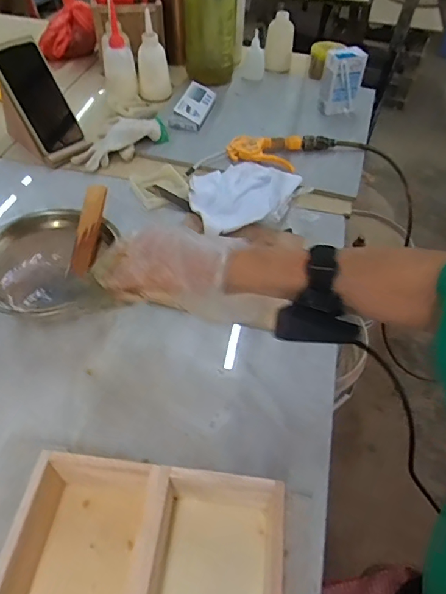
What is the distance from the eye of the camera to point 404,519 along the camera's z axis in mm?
1093

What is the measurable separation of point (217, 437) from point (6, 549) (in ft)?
0.675

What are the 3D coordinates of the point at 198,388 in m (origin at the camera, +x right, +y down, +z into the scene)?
(-0.027, 0.104, 0.494)

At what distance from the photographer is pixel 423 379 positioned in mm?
1312

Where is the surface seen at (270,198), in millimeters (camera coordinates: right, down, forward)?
(71, -149, 658)

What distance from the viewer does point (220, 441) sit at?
17.71 inches

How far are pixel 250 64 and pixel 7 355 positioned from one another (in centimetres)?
86.0

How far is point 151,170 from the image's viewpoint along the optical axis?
2.435 feet

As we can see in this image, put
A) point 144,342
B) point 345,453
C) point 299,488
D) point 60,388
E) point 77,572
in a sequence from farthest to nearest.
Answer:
point 345,453 > point 144,342 > point 60,388 > point 299,488 > point 77,572

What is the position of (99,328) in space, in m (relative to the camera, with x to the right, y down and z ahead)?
(-0.149, 0.038, 0.522)

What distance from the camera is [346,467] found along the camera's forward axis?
1164 mm

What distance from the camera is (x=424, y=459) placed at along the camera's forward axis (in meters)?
1.230

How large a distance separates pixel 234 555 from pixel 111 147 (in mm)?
631

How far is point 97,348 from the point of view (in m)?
0.507

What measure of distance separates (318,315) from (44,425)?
11.76 inches

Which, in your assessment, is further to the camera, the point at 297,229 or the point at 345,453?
the point at 345,453

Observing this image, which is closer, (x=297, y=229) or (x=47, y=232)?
(x=47, y=232)

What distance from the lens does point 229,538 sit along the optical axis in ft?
1.284

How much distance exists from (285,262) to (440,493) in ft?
3.624

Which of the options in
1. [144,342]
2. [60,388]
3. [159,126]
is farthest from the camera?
[159,126]

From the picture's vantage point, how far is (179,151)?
795 mm

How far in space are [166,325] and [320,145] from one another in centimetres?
47.4

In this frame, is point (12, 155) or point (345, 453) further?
point (345, 453)
